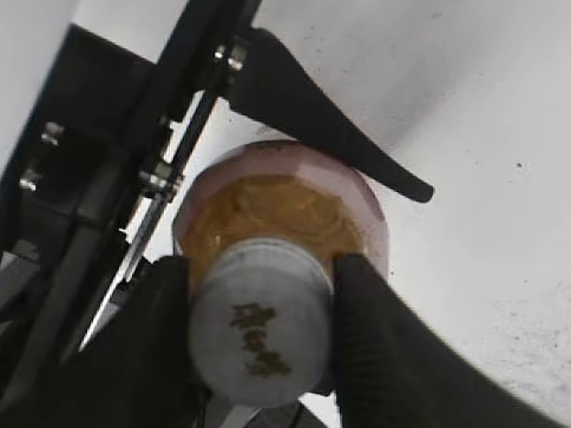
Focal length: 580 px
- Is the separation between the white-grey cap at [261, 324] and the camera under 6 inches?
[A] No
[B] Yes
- [B] Yes
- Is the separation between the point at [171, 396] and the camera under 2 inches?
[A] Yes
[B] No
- [B] No
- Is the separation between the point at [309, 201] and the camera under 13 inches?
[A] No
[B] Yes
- [B] Yes
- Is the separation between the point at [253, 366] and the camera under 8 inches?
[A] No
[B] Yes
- [B] Yes
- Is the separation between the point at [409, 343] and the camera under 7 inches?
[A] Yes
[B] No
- [A] Yes
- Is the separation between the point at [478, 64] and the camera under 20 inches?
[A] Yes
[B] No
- [A] Yes
